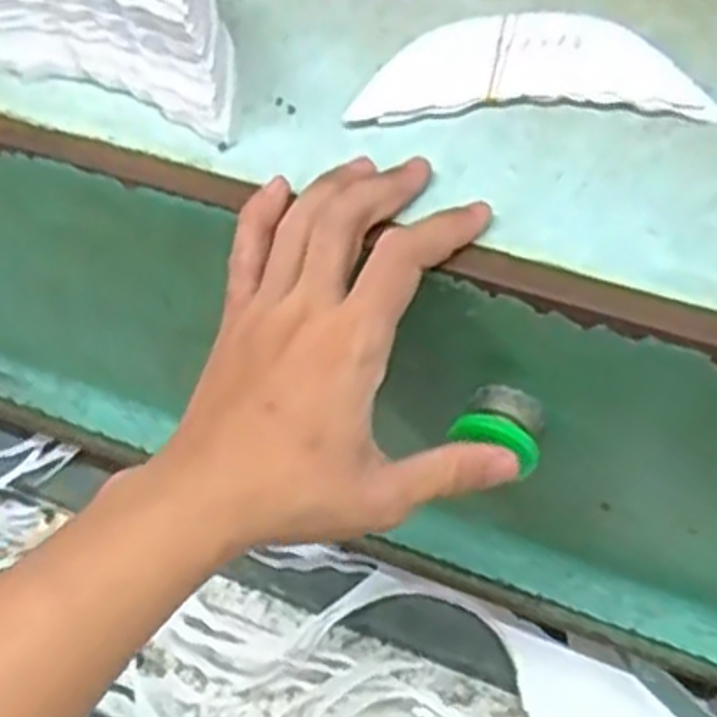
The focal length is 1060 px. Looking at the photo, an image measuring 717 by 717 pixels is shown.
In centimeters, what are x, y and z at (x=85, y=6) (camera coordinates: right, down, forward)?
(-11.6, -14.9, 44.9)

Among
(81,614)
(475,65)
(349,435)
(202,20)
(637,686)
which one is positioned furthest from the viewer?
(637,686)

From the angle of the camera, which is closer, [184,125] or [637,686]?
[184,125]

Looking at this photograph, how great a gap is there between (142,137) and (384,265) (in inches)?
5.36

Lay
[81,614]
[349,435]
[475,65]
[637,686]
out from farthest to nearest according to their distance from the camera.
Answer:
[637,686], [475,65], [349,435], [81,614]

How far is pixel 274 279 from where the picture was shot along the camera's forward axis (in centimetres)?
41.9

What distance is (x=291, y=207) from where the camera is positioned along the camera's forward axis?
42.4 cm

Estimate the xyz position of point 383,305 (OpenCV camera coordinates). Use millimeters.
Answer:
(9, -20, 401)

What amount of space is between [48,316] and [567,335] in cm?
32.0

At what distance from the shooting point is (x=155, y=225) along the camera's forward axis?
46.6 cm

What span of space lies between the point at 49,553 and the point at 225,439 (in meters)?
0.074

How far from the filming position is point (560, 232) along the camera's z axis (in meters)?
0.423

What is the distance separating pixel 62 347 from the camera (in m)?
0.613

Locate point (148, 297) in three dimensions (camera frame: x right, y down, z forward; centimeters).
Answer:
(-10.3, -3.0, 51.7)

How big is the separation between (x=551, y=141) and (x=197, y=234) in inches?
6.17

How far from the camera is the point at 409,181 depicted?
1.423ft

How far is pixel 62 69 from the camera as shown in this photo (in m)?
0.491

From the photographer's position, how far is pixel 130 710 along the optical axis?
1.933 ft

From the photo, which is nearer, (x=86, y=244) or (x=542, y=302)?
(x=542, y=302)

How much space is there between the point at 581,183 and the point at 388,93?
9.6cm

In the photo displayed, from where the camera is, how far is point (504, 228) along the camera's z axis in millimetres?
422

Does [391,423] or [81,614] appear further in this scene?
[391,423]

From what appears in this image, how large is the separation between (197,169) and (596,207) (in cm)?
16.8
